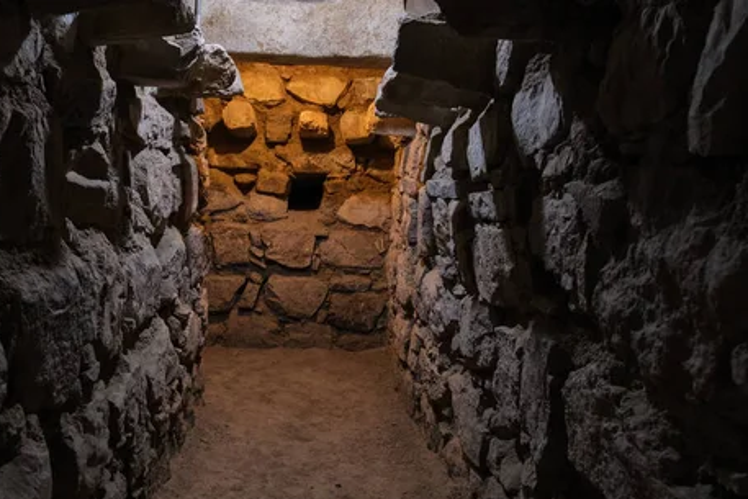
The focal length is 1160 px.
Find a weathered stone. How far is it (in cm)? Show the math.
Pixel: (537, 108)
Edge pixels: (532, 156), (540, 54)
Apparent size = sqrt((540 - 532)^2 + (156 - 54)^2) = 102 px
Actual size ≈ 26.6 cm
Distance = focal length * actual size / apparent size = 1160 * 26.6 / 102 = 302.5 cm
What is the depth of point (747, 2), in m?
2.255
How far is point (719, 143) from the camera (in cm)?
232.3
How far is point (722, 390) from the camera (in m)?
2.339
